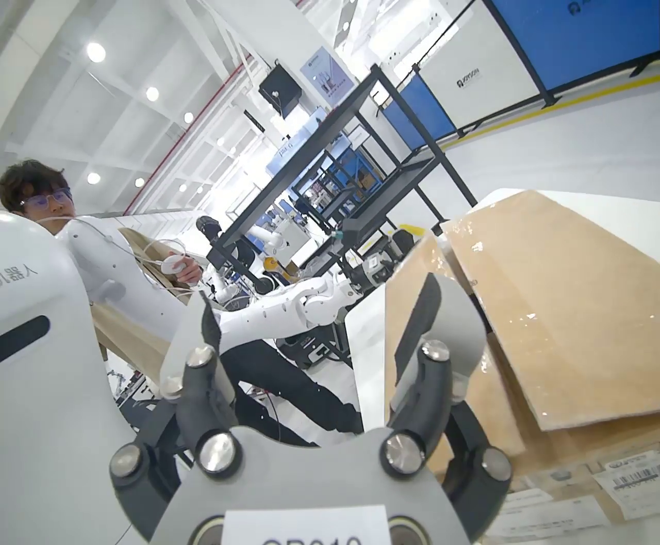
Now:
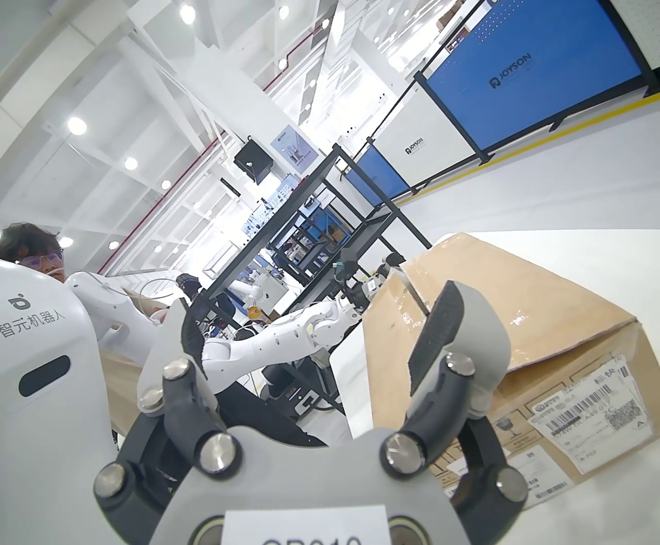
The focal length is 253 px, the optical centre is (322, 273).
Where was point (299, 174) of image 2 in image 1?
[330, 106]
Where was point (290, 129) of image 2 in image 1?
[323, 51]
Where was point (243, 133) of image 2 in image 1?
[269, 57]
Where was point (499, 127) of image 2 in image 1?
[574, 63]
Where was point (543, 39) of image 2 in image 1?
out of view
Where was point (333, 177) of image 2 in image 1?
[368, 112]
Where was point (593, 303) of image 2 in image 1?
out of view
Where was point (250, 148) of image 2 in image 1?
[277, 75]
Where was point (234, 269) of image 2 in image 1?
[250, 215]
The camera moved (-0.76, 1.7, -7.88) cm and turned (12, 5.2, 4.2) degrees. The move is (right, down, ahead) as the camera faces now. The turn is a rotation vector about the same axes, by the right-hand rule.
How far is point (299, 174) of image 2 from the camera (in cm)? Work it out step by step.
In image 1: (330, 106)
Lens distortion: too large to triangulate
Estimated depth ~ 384.2 cm
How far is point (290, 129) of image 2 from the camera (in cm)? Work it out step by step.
In image 1: (323, 51)
Lens distortion: too large to triangulate
Estimated depth ~ 374.3 cm
